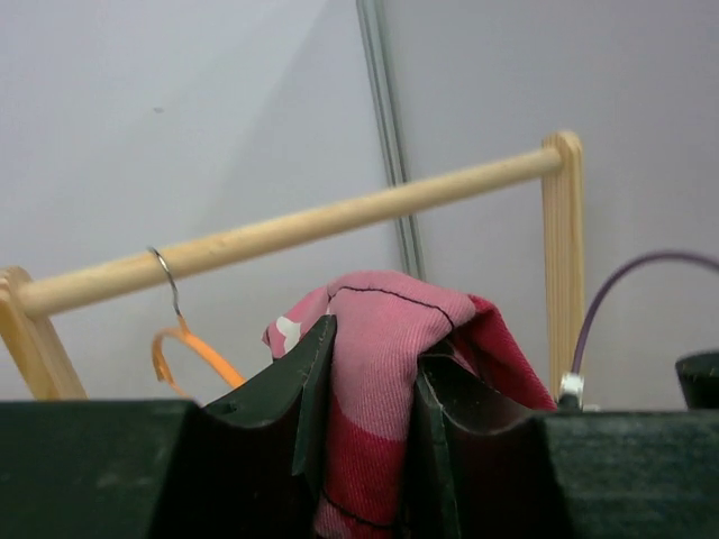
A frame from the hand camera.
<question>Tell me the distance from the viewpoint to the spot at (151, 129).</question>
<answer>About 23.7 inches</answer>
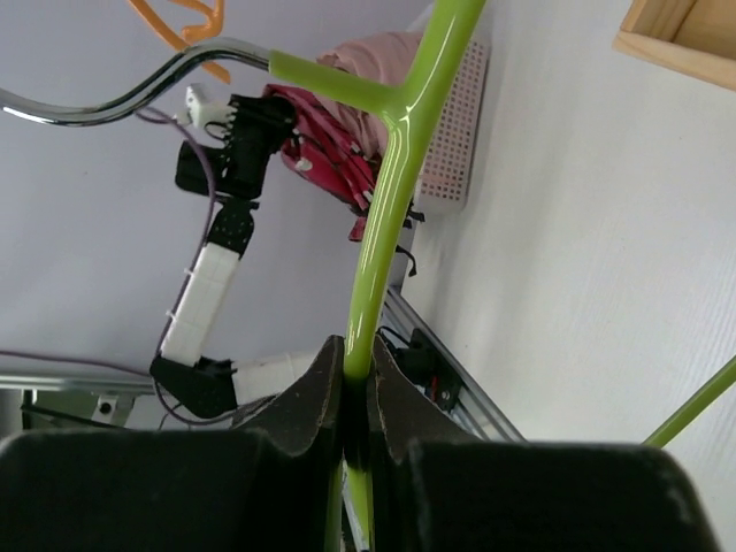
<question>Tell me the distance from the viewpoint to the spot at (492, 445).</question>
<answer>About 1.3 inches</answer>
